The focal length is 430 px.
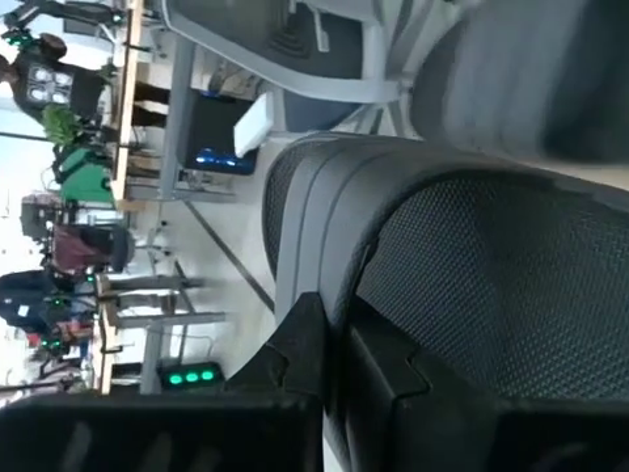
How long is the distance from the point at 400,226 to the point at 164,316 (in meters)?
2.993

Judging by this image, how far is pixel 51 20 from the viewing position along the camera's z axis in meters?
2.754

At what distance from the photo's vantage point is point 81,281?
3.377 metres

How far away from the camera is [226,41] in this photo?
3.162ft

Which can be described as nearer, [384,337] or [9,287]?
[384,337]

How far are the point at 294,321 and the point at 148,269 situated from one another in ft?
13.984

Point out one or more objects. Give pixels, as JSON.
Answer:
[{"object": "mesh office chair", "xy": [497, 249]}]

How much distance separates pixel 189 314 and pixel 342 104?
85.41 inches

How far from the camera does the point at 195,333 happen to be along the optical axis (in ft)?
10.060

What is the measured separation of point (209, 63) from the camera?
280.0 centimetres

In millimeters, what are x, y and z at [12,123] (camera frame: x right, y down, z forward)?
(-2238, -830, 3002)

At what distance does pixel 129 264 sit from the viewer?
390.0cm

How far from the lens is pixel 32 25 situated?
2.744 metres

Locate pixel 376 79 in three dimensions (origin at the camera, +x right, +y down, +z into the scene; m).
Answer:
(0.169, -0.429, 1.179)

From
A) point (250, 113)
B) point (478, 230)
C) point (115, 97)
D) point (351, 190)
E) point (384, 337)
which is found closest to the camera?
point (384, 337)

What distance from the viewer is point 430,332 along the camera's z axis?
141mm

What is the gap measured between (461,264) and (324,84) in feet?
3.516

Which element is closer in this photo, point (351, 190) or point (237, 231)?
point (351, 190)
